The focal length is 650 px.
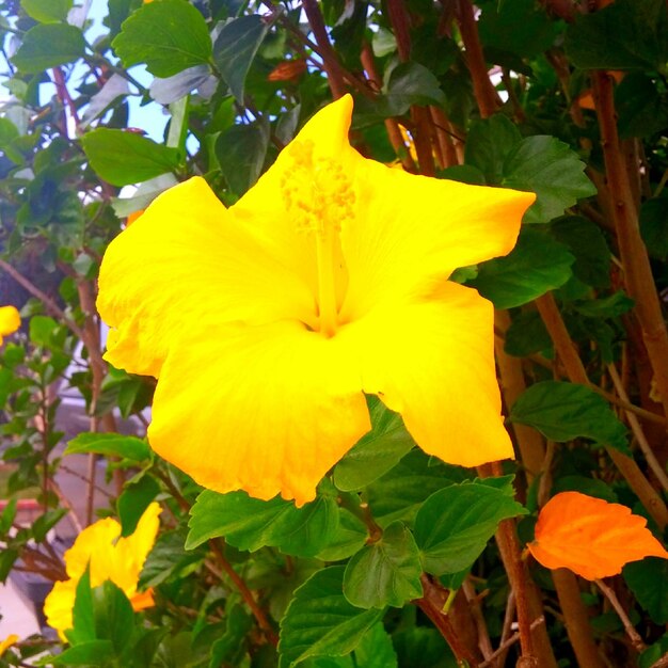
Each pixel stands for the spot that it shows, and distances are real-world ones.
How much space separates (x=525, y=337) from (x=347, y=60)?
0.27 metres

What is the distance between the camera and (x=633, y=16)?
471mm

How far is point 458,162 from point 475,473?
315 mm

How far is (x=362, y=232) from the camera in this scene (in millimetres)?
353

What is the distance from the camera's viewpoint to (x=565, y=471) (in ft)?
1.97

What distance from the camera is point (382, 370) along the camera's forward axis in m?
0.27

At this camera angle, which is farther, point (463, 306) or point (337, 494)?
point (337, 494)

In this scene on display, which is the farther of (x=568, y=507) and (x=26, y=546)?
(x=26, y=546)

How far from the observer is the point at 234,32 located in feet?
1.41

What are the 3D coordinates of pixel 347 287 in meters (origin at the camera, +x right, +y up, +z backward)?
(0.01, 0.03, -0.37)

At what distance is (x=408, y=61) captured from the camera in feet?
1.52

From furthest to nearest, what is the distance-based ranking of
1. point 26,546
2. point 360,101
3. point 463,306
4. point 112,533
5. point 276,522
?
1. point 26,546
2. point 112,533
3. point 360,101
4. point 276,522
5. point 463,306

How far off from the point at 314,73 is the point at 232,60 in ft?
0.90

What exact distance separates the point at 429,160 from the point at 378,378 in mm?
310

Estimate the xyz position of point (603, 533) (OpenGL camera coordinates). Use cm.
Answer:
(15, -11, -35)

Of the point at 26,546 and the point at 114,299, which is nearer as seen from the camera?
the point at 114,299

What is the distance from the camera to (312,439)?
0.26 m

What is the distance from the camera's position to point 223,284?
322 mm

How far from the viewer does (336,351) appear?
0.29m

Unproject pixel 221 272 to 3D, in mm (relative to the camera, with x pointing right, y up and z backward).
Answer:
(-57, 31, -328)

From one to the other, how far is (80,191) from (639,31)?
81 centimetres

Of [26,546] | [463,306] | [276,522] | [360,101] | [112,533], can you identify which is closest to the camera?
[463,306]

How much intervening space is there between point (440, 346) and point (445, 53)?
34cm
